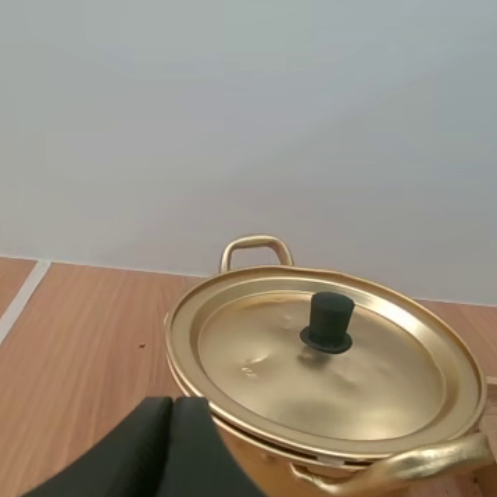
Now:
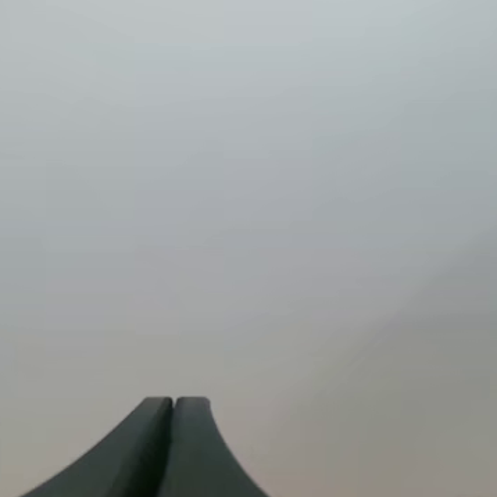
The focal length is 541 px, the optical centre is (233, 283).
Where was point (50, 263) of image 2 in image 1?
out of view
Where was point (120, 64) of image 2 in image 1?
out of view
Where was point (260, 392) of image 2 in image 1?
[267, 112]
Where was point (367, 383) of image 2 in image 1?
[395, 132]
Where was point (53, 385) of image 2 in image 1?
[14, 43]
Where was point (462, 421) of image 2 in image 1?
[486, 204]
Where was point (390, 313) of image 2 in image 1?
[452, 44]
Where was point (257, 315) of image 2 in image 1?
[288, 5]
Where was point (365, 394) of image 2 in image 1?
[389, 146]
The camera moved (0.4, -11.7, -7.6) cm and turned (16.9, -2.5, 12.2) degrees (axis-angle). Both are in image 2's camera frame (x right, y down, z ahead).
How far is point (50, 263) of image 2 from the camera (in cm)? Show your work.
Match in image 1: out of view, so can't triangulate
Depth: about 48.5 cm
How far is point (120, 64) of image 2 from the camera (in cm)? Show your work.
Match in image 1: out of view, so can't triangulate
Depth: about 44.4 cm
